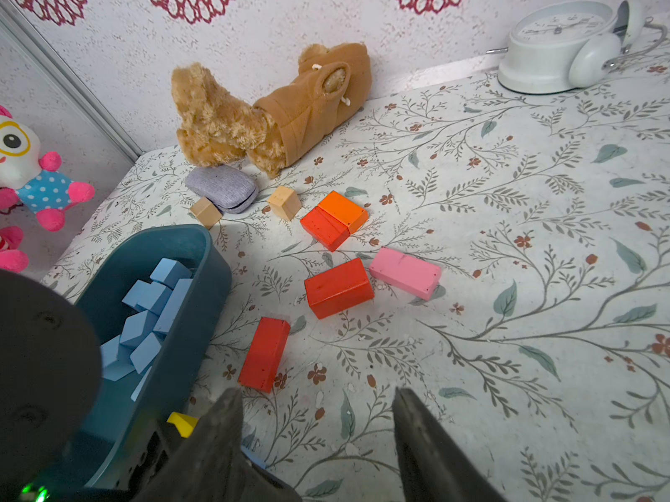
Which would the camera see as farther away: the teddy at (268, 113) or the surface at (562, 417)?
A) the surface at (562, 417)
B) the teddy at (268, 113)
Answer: B)
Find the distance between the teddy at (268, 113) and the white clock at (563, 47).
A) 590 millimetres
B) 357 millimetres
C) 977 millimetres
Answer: B)
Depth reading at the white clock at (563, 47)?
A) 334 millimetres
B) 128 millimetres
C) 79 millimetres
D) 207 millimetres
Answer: A)
